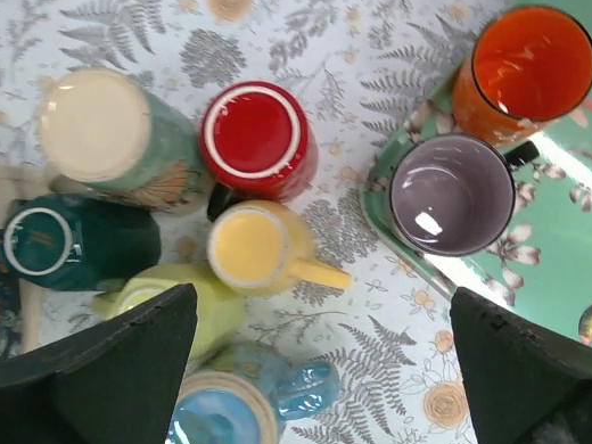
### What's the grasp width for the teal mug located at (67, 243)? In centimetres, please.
6.7 centimetres

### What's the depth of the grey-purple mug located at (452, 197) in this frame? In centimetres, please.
39.2 centimetres

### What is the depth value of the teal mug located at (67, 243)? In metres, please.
0.300 metres

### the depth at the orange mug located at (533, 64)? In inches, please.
14.4 inches

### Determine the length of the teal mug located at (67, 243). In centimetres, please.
12.2 centimetres

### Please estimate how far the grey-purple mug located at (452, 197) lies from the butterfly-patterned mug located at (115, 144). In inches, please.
10.7 inches

